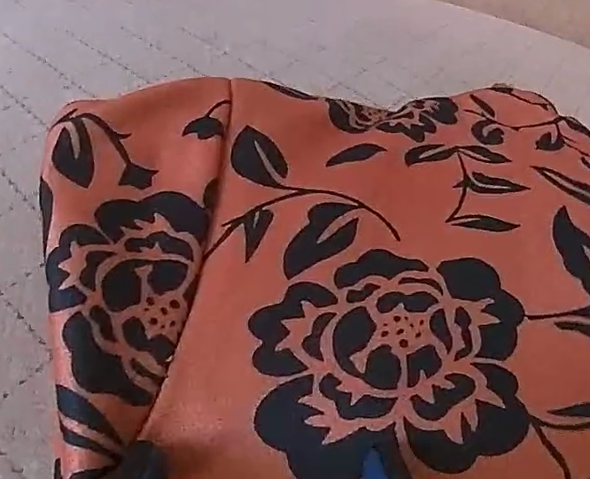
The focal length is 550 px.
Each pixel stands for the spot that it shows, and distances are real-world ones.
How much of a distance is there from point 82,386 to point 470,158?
0.16 metres

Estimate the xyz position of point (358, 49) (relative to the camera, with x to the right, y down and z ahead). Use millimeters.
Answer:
(48, -142, 390)

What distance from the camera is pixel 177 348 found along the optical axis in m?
0.13

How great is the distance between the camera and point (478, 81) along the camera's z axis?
39.7 cm

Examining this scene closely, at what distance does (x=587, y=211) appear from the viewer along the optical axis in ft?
0.60

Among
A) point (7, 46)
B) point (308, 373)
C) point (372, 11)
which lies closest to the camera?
point (308, 373)

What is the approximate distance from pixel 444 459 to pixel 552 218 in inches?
4.01

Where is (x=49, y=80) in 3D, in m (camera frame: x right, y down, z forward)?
(-0.132, -0.092, 0.272)

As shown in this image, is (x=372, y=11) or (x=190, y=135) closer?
(x=190, y=135)

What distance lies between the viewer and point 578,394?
0.431ft

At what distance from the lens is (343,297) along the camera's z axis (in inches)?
5.71

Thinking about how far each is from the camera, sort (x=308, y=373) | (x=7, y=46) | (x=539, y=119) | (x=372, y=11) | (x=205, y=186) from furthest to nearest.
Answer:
(x=372, y=11) > (x=7, y=46) > (x=539, y=119) > (x=205, y=186) > (x=308, y=373)

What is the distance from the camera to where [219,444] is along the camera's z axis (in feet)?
0.38

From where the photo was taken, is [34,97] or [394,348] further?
[34,97]

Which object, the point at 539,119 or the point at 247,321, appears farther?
the point at 539,119

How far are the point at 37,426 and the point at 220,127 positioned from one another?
109mm

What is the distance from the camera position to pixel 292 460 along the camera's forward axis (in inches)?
4.47

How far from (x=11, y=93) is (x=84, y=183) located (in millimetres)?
150

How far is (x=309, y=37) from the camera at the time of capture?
1.268ft

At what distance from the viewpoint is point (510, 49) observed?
0.49 meters

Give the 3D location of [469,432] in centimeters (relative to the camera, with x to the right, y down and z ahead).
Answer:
(4.3, 4.6, 12.3)

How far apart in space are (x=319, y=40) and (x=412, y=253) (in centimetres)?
27.2

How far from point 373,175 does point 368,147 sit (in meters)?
0.02
